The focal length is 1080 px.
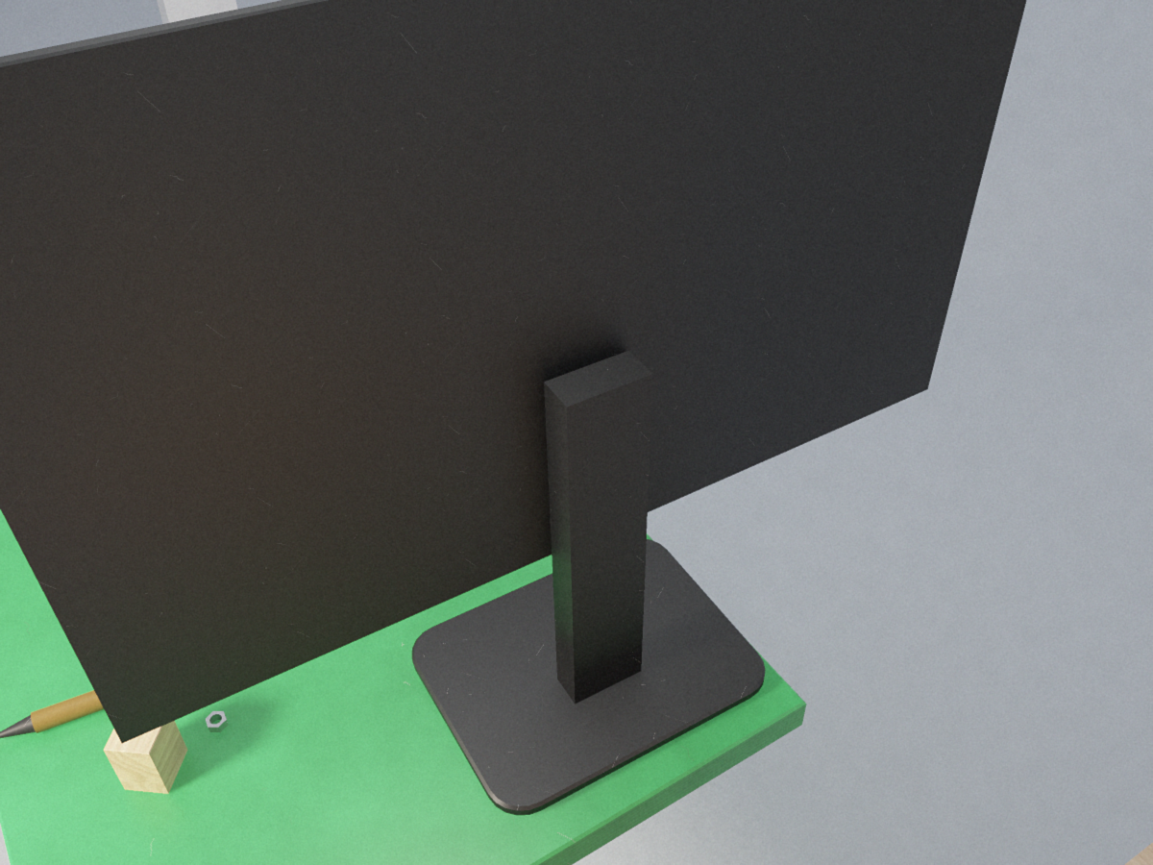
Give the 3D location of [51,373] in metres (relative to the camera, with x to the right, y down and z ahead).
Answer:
(-0.216, -0.024, 0.446)

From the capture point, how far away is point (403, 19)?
0.437m

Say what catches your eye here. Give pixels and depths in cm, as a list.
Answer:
- monitor [460,332]: 54.5 cm

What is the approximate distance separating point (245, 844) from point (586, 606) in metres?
0.265

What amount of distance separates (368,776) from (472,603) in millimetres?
160

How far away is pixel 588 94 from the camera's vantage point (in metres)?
0.503

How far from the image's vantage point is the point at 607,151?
52.8 centimetres

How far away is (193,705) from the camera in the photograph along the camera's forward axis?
1.970 feet

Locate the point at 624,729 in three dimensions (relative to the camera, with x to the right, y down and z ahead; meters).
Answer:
(0.032, 0.203, 0.740)

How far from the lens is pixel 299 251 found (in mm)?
473

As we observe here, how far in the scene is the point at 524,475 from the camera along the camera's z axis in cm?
63.1

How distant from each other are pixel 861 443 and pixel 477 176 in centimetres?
149.4

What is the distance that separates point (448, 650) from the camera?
79.2 cm

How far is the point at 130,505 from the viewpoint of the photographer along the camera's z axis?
1.651 feet

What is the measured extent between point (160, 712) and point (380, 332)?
251 millimetres

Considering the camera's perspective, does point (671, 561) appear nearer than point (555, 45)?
No

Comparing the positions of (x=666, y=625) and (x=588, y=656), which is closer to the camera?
(x=588, y=656)

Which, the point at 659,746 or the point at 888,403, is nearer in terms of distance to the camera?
the point at 659,746
